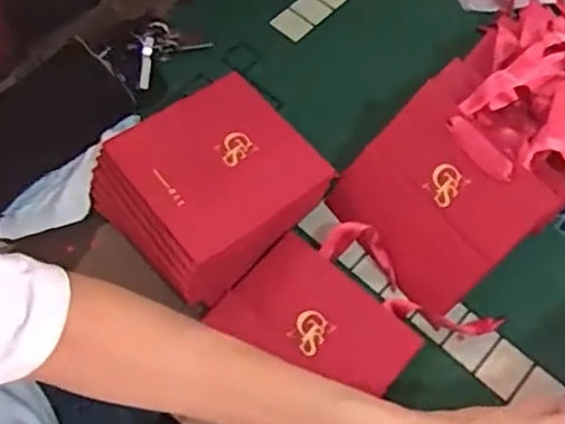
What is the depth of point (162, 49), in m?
0.657
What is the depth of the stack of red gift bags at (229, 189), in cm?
56.5
